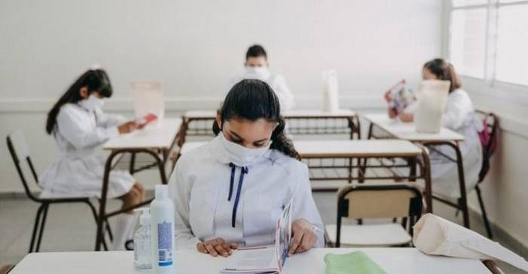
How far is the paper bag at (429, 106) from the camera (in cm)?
343.9
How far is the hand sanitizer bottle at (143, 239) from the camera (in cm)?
148.1
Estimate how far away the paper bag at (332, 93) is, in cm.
426.2
